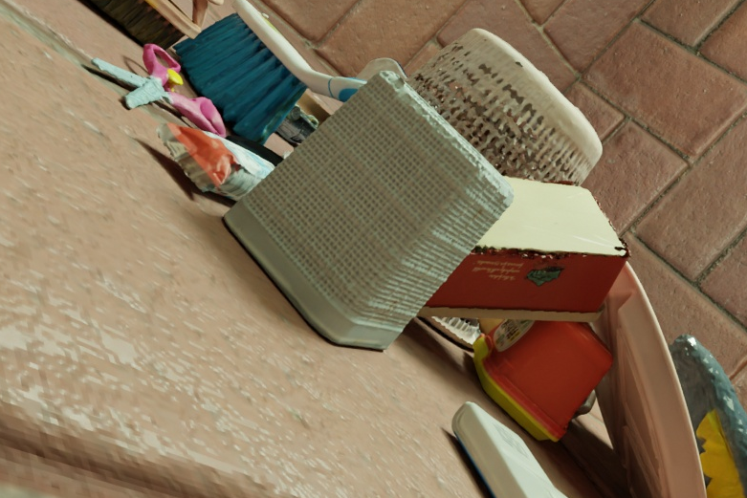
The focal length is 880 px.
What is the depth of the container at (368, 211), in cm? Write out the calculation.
Edges: (454, 128), (286, 298)
Real span ~ 12.3 cm
Span in the image = sqrt((454 - 286)**2 + (298 - 128)**2) = 239 px
Depth = focal length * real span / span in the image = 880 * 12.3 / 239 = 45.3 cm
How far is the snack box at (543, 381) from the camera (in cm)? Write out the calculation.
Edges: (473, 360), (612, 360)
Real span ~ 10.0 cm
Span in the image = 612 - 473 = 139 px
Depth = focal length * real span / span in the image = 880 * 10.0 / 139 = 63.3 cm
